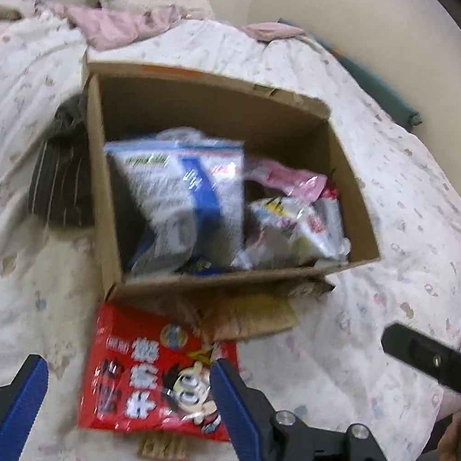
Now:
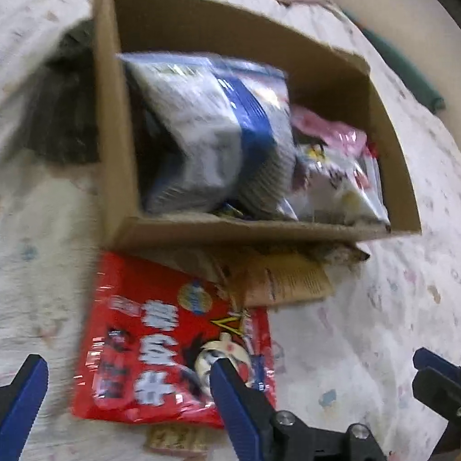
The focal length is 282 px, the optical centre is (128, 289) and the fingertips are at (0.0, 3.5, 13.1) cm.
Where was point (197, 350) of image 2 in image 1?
[175, 376]
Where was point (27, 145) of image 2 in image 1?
[33, 211]
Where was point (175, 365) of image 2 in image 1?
[158, 387]
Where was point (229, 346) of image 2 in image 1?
[202, 372]
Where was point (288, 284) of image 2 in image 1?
[253, 320]
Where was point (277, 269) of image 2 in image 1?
[243, 308]
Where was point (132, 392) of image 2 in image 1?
[124, 408]
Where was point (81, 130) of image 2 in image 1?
[79, 198]
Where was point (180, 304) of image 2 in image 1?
[161, 341]
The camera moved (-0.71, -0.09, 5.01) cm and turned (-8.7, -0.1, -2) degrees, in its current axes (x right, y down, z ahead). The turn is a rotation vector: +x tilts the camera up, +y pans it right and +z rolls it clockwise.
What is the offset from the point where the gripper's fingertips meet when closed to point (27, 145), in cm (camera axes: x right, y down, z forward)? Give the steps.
Same point in image 1: (33, 211)
Lens distortion: too large to triangulate
Depth by eye ≈ 19.6 cm
Right of the camera ≈ -8.1 cm
Down from the camera ≈ -11.6 cm
From the fingertips = (right, down, depth) − fingertips = (-8.1, -11.6, 19.6) − (0.0, 3.5, 13.1) = (-8.1, -15.1, 6.5) cm
Would closing now pinch that exact spot? no
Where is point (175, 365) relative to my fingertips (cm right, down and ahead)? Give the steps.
Same point in image 1: (158, 387)
Lens distortion: too large to triangulate
Depth by eye ≈ 15.0 cm
Right of the camera ≈ 2.6 cm
Down from the camera ≈ 4.2 cm
From the fingertips = (right, down, depth) − fingertips = (2.6, 4.2, 15.0) − (0.0, 3.5, 13.1) = (2.6, 0.7, 1.9) cm
Would closing now pinch that exact spot? no
